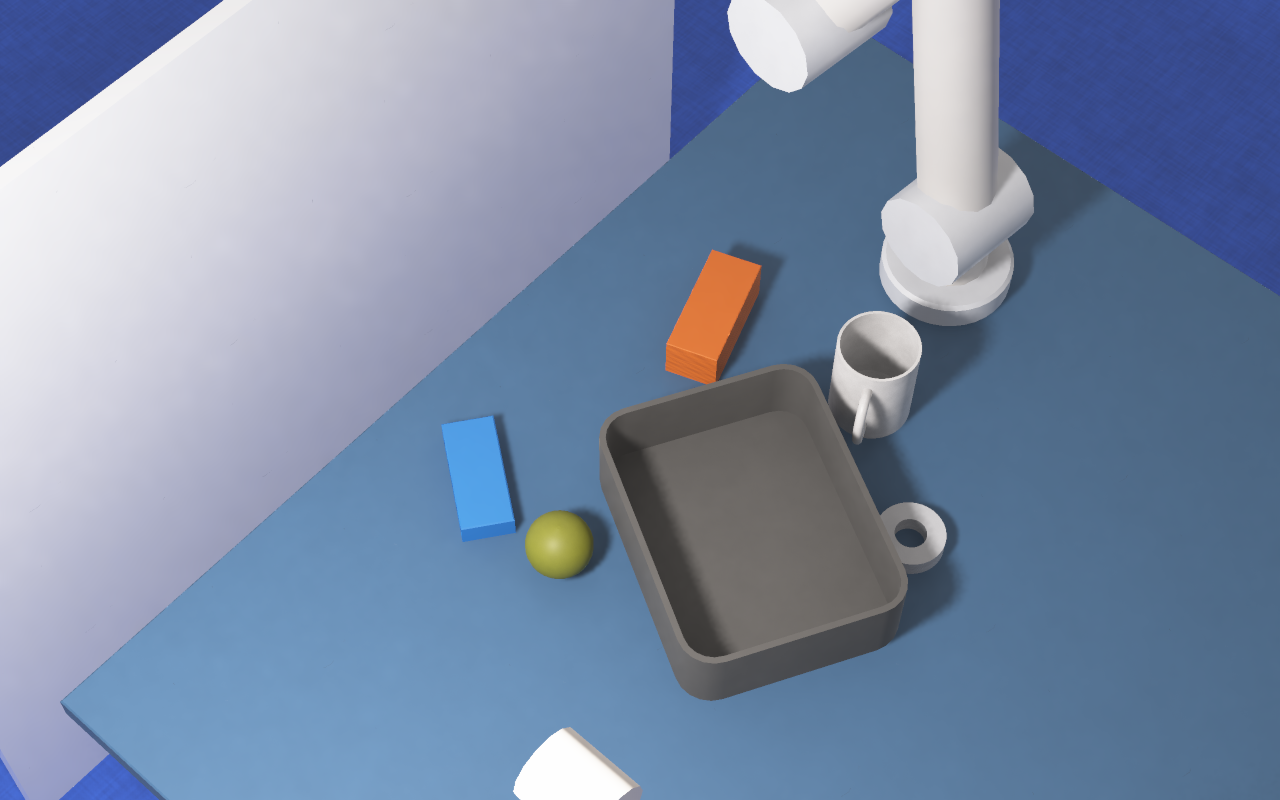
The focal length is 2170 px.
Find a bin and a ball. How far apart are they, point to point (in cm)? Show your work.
Bin: pixel (750, 531), depth ≈ 214.1 cm
Ball: pixel (559, 544), depth ≈ 206.3 cm
Offset across the image ≈ 18.6 cm
Depth offset = 214.1 − 206.3 = 7.8 cm
Straight-line distance = √(offset across the image² + depth offset²) = √(18.6² + 7.8²) = 20.2 cm
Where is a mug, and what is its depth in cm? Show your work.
Location: (878, 358)
Opposite edges: (864, 437), (885, 312)
Apparent size = √((885 − 864)² + (437 − 312)²) = 127 px
Real size ≈ 12.8 cm
Depth = focal length × real size ÷ apparent size = 2170 × 12.8 ÷ 127 = 218.7 cm
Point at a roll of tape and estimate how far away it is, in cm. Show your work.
Location: (921, 524)
Opposite edges: (904, 503), (932, 565)
Apparent size = √((932 − 904)² + (565 − 503)²) = 68 px
Real size ≈ 7.0 cm
Depth = focal length × real size ÷ apparent size = 2170 × 7.0 ÷ 68 = 223.4 cm
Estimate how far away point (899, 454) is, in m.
2.19
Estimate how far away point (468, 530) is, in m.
2.12
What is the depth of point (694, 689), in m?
2.03
